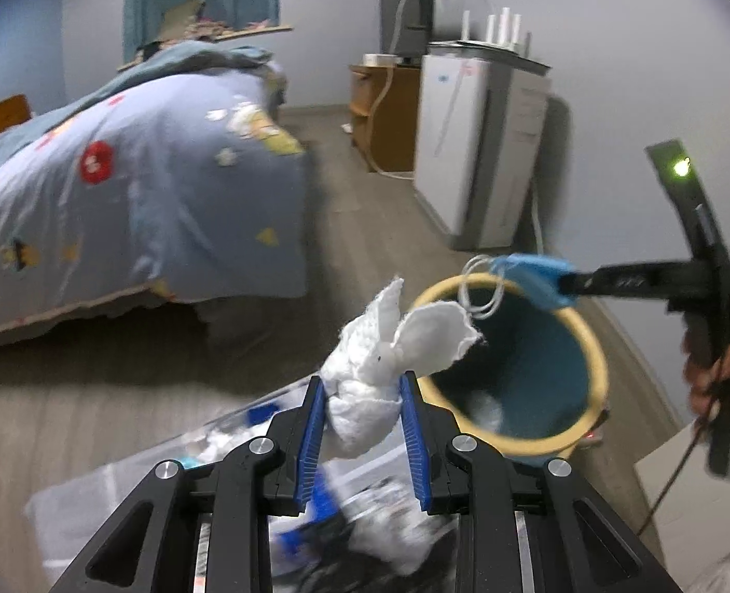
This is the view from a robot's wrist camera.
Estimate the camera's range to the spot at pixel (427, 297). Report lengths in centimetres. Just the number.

38.4

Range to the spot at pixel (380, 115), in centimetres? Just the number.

119.3

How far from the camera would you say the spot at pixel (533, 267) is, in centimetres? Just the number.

22.6

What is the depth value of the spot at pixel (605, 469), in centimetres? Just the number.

42.2

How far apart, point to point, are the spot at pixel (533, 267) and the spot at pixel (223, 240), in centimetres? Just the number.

40.9

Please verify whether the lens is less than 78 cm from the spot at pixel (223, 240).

yes

